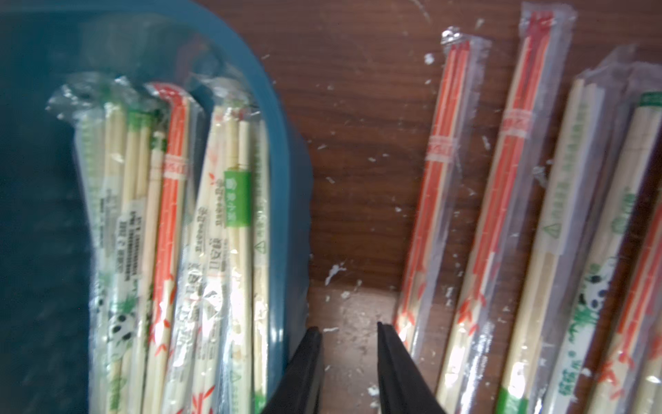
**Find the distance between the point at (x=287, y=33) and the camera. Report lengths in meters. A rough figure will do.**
0.14 m

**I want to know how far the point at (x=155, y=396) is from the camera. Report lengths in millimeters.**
132 mm

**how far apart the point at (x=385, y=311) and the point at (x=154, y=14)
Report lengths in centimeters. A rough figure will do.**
16 cm

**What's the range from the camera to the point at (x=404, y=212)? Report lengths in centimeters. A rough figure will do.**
14 cm

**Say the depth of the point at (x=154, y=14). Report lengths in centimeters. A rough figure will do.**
8 cm

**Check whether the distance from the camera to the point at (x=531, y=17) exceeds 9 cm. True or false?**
true

